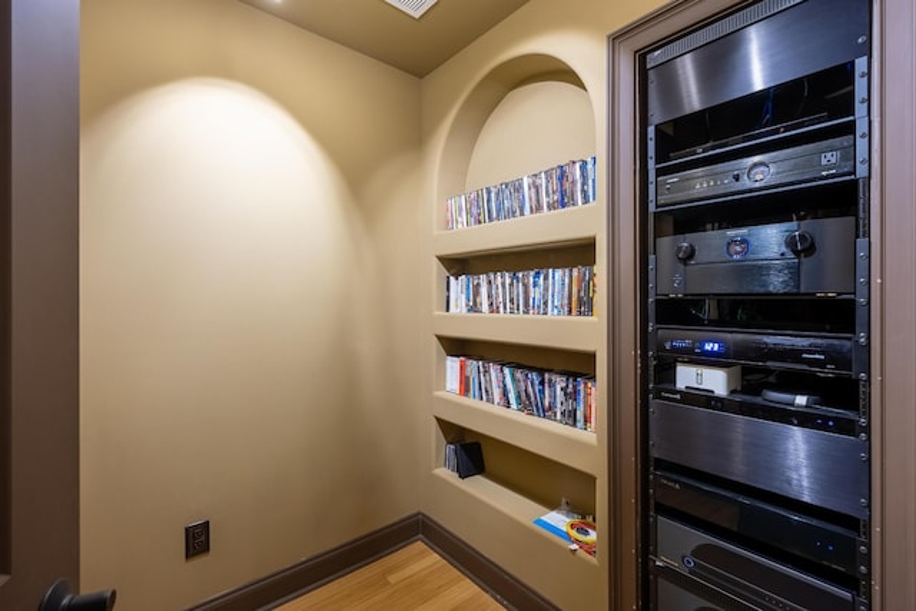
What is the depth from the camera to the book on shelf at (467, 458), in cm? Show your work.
Edges: (444, 461), (484, 461)
Actual span across the view ~ 21.7 cm
Span in pixels = 484 - 444 = 40 px
Focal length ~ 420 px
Depth = focal length * actual span / span in pixels = 420 * 21.7 / 40 = 227.8 cm
